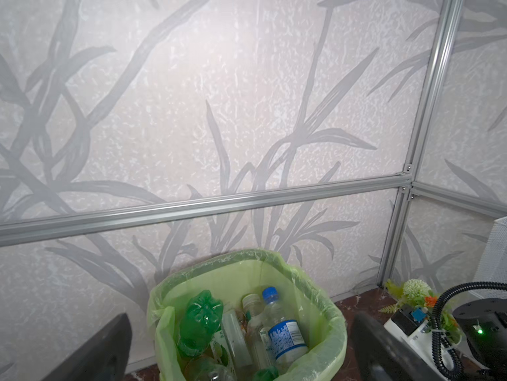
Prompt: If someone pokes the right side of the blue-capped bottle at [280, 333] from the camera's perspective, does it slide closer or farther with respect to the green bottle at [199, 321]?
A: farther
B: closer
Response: B

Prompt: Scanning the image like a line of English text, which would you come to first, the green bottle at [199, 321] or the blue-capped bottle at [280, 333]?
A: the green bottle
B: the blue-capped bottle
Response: A

